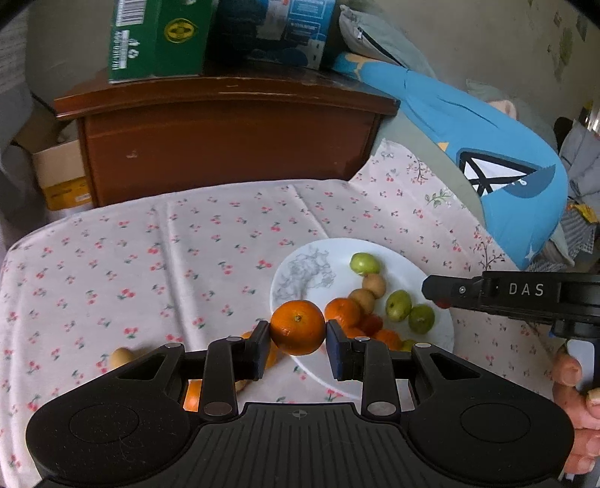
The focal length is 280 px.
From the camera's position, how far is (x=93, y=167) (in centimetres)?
28.1

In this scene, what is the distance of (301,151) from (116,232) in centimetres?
29.1

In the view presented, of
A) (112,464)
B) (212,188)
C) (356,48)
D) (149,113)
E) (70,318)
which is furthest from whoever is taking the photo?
(356,48)

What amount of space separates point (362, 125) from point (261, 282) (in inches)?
12.12

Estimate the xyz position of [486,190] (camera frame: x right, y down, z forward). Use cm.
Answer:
(23.7, -8.7, 29.1)

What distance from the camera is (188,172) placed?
0.35 meters

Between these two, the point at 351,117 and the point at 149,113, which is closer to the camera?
the point at 149,113

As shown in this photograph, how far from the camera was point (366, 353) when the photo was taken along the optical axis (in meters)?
0.09

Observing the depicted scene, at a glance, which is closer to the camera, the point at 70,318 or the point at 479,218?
the point at 70,318

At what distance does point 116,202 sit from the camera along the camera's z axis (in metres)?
0.33

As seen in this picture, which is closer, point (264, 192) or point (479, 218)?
point (479, 218)

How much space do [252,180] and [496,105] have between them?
530 mm

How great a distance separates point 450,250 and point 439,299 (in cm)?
21.7

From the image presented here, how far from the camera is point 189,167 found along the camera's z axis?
0.35m

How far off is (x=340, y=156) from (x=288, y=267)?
0.820ft

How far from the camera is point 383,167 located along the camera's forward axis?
0.44m

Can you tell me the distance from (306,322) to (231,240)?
0.677ft

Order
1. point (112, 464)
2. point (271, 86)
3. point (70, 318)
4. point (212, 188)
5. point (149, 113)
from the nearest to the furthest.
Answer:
point (112, 464), point (70, 318), point (149, 113), point (271, 86), point (212, 188)

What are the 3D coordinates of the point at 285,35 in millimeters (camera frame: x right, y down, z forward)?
(-31, -446, 426)

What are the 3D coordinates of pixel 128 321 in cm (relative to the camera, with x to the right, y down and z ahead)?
(-16.3, 5.8, 22.5)

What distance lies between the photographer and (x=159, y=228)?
0.31 meters

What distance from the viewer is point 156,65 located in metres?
0.23

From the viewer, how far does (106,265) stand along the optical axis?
0.26m
